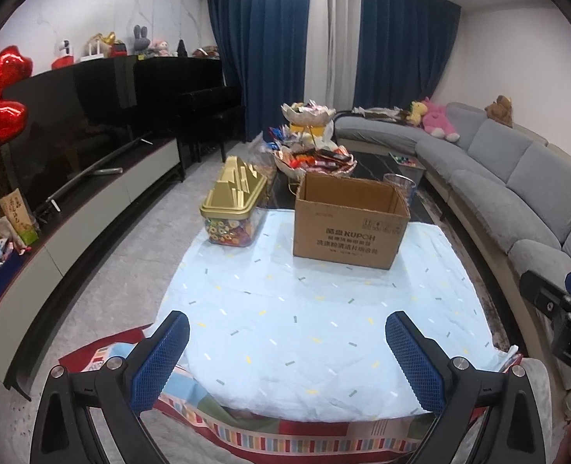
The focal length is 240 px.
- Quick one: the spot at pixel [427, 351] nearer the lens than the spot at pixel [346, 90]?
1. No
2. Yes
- 2
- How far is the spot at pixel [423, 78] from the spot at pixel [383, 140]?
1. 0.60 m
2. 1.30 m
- 2
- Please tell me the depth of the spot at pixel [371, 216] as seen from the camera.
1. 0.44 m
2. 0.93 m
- 1
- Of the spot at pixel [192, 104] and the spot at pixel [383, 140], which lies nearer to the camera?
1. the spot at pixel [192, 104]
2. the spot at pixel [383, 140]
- 1
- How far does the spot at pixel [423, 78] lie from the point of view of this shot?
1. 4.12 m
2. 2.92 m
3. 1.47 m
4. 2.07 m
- 4
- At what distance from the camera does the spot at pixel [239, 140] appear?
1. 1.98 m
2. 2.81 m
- 2
